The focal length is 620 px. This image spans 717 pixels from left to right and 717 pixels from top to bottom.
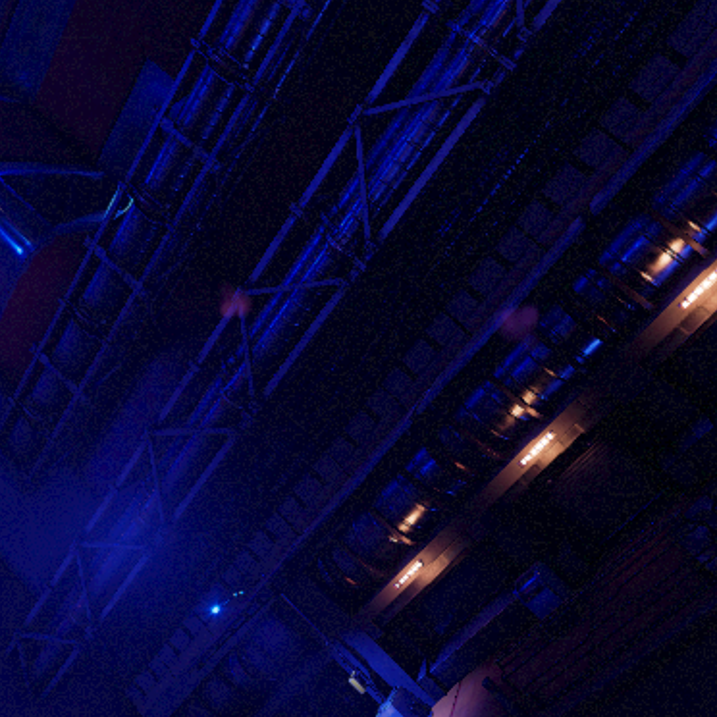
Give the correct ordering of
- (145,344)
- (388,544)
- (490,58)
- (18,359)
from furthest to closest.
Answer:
(18,359)
(145,344)
(388,544)
(490,58)

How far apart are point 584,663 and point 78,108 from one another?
3259 centimetres

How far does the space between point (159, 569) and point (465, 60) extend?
1716cm

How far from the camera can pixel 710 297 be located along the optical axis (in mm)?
12557

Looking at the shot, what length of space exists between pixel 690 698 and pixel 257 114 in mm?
17085

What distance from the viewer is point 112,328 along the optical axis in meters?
20.9

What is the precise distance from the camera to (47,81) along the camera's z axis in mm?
31324

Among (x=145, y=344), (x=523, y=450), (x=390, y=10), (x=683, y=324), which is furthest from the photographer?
(x=390, y=10)

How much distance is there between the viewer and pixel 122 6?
2865cm

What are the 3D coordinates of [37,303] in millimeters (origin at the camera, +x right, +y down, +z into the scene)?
(-13002, -2315, 24817)

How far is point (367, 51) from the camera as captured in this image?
35894mm

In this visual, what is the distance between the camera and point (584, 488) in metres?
15.2

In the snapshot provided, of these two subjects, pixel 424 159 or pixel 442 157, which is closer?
pixel 442 157

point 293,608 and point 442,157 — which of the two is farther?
point 293,608

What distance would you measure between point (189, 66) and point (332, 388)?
10.3 m

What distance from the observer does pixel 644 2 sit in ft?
37.4

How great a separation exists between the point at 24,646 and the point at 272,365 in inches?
564

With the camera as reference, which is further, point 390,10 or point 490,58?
point 390,10

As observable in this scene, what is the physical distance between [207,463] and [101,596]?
5.65 m

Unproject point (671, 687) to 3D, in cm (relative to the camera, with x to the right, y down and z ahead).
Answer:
(492, 511, 1016)

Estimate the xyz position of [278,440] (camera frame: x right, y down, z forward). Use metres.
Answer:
(-2.24, 2.21, 17.42)

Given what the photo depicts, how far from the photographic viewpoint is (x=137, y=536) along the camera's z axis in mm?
18197

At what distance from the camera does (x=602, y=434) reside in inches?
577
